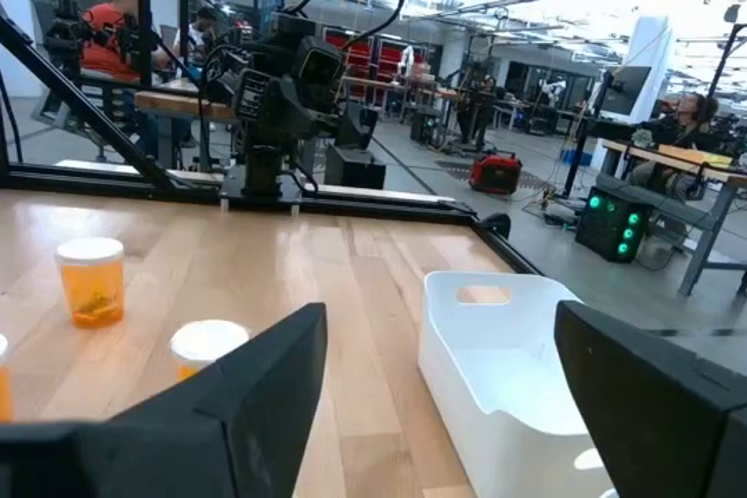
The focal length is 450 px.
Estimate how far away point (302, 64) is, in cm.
54.7
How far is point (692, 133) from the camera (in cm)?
350.0
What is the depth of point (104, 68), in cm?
203.8
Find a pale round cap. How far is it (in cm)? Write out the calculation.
Position in the image: (205, 339)
Edge pixels: (176, 357), (233, 322)
Size in pixels = sqrt((233 - 176)**2 + (357 - 322)**2) = 67 px
True size ~ 4.1 cm
Distance = focal length * true size / size in pixels = 450 * 4.1 / 67 = 27.5 cm
